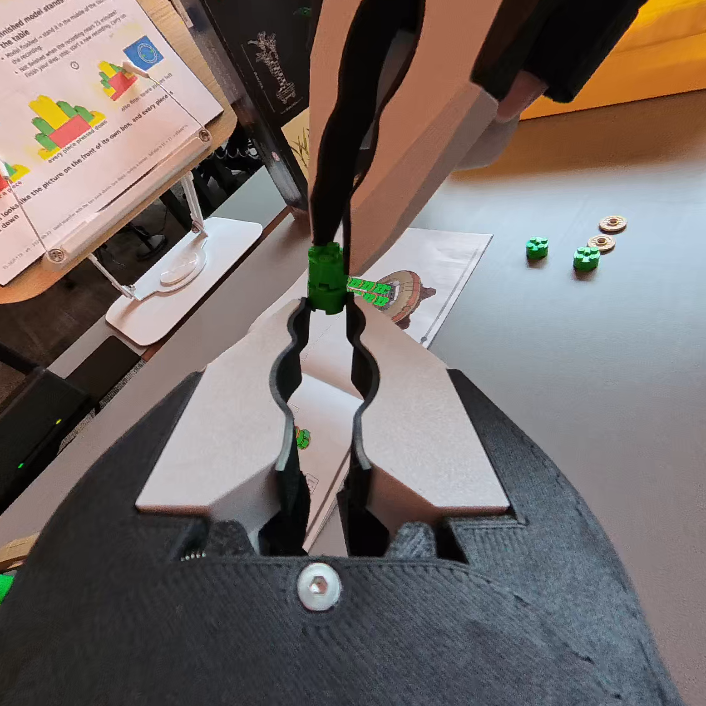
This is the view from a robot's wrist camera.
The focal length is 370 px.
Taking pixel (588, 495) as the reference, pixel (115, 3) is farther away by 4 inches.
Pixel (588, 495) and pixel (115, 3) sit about 22 inches from each other.
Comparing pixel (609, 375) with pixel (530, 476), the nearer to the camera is pixel (530, 476).
